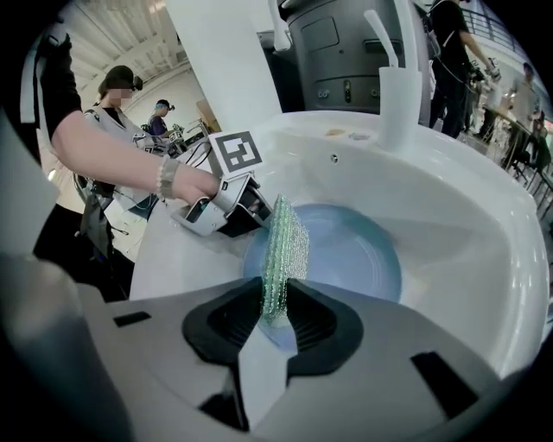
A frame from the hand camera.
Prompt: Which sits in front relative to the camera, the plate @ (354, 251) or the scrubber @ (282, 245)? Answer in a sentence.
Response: It's the scrubber.

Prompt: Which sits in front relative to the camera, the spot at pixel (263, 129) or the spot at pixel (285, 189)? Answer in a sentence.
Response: It's the spot at pixel (285, 189).

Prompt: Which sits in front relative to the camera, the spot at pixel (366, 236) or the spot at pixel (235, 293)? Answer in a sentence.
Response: It's the spot at pixel (235, 293).

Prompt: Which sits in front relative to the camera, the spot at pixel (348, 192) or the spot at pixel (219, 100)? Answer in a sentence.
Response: It's the spot at pixel (348, 192).

